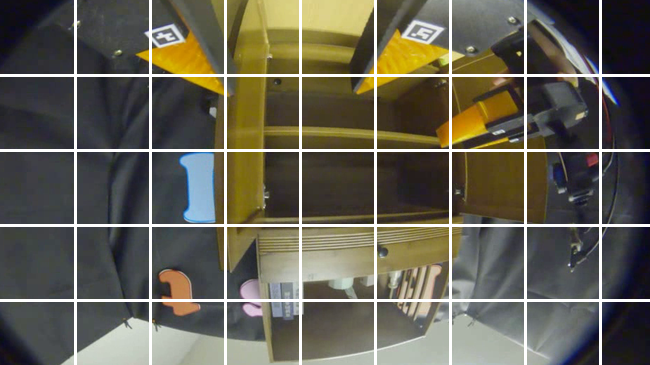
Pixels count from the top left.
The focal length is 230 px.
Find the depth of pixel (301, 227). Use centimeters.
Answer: 48.0 cm
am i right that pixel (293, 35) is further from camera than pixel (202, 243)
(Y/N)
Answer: N
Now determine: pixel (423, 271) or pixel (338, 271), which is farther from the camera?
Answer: pixel (423, 271)
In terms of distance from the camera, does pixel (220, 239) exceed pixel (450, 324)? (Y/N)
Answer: N
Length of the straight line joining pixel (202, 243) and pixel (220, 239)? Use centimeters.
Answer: 74.8 cm
